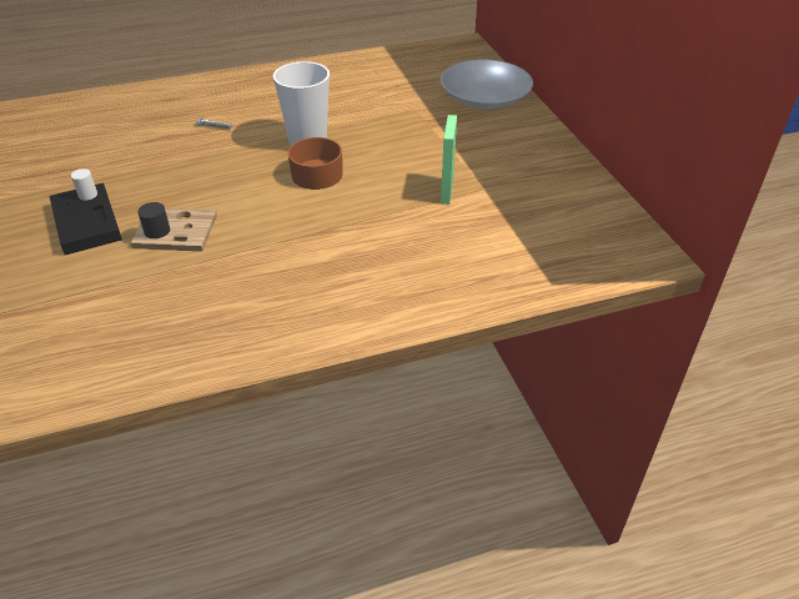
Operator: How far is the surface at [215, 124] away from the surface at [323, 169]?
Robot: 23.3 centimetres
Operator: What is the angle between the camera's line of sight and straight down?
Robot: 46 degrees
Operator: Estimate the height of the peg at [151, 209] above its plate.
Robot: 3.2 centimetres
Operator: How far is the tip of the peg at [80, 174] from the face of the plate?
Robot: 3.2 centimetres
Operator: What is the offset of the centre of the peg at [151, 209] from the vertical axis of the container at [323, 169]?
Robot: 22.8 centimetres
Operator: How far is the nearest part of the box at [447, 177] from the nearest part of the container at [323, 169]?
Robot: 13.7 centimetres
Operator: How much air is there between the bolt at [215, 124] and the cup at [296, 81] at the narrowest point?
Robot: 9.4 centimetres
